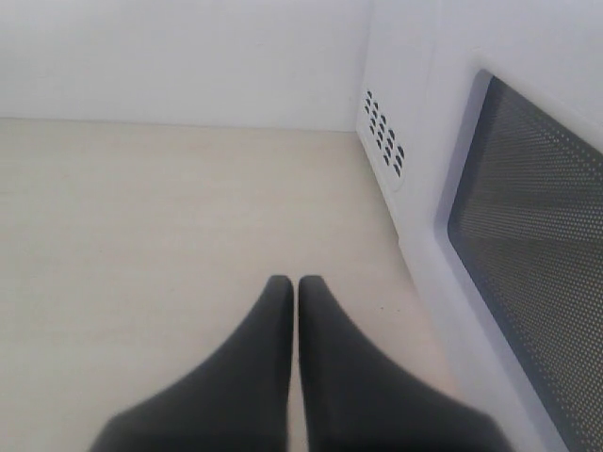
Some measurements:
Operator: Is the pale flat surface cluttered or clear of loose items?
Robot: Clear of loose items
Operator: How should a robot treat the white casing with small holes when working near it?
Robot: Avoid bumping it and keep its holes uncovered.
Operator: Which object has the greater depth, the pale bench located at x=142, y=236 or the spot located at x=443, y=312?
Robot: The pale bench.
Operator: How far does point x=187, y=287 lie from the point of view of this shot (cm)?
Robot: 39.8 cm.
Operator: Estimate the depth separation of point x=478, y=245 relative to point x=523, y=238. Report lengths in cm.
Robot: 5.2 cm.
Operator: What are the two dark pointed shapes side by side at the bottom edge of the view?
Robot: Gripper fingers
